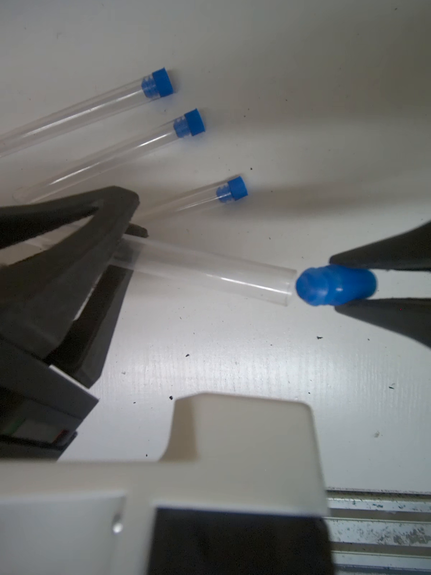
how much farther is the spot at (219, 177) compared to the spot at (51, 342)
129 millimeters
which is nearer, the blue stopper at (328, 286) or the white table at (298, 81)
the blue stopper
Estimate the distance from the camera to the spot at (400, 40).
188 millimeters
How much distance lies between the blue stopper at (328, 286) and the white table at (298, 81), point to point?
198 millimeters
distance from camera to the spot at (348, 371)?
198 millimeters
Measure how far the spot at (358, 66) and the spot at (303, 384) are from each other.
253 millimeters
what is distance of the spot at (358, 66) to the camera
190 millimeters
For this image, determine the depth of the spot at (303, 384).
200 millimeters
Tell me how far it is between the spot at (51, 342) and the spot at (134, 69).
234 millimeters
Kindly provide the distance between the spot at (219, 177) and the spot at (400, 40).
162 millimeters
